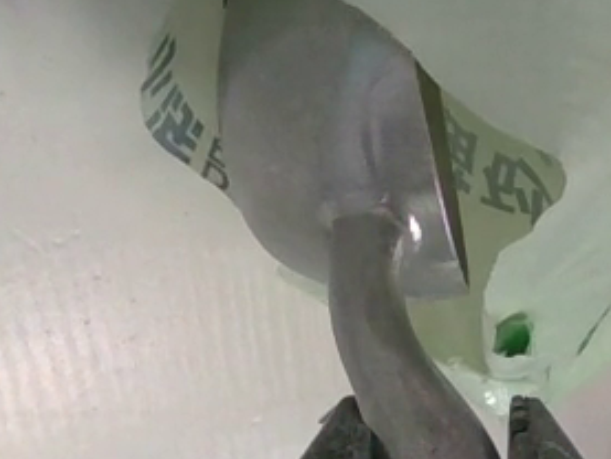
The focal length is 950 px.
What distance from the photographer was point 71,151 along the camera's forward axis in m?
0.23

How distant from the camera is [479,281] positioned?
0.545 feet

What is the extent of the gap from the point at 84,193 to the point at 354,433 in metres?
0.13

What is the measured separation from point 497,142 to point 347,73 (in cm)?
2.8

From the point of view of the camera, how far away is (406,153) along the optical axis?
160 millimetres

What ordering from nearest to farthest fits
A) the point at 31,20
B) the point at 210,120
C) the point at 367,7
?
the point at 367,7 < the point at 210,120 < the point at 31,20

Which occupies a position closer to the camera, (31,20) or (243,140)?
(243,140)

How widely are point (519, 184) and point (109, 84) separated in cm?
10.8

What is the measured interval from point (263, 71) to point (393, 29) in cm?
2.5

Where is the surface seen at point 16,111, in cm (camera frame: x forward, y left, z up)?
(21.7, 6.0, 2.5)

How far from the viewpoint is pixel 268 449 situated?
0.29 meters

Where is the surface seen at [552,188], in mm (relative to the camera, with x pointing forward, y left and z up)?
(162, -43, 7)

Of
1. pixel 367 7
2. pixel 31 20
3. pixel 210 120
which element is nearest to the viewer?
pixel 367 7

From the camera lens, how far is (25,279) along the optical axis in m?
0.23

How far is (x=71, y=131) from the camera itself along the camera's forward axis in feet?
0.74

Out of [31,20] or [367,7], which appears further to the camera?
[31,20]

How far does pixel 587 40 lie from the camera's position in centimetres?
16.5

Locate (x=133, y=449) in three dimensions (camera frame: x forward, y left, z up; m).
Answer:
(0.256, 0.044, -0.058)

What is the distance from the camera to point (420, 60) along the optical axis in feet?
0.52

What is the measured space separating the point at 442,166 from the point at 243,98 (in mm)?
38

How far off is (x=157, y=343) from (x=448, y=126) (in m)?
0.12

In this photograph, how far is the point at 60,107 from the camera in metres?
0.22
